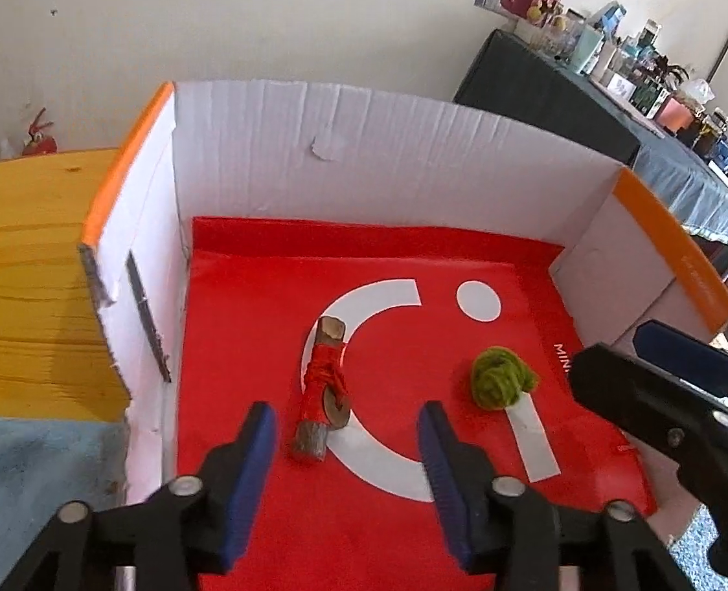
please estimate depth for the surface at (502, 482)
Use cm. 7.7
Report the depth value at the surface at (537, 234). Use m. 0.247
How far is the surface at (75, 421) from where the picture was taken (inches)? 5.3
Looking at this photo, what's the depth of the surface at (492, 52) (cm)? 94.4
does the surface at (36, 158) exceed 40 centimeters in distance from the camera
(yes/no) no
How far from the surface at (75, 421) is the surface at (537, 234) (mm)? 285
